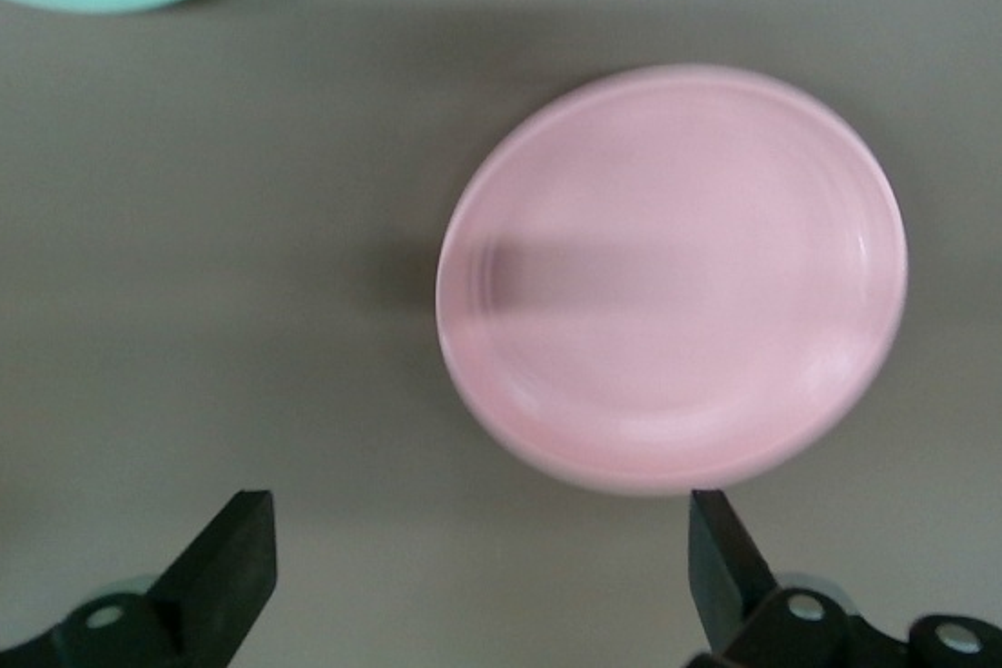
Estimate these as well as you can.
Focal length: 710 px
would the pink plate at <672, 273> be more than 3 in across Yes
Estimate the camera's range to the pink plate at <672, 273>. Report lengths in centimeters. Its depth is about 31.6 cm.
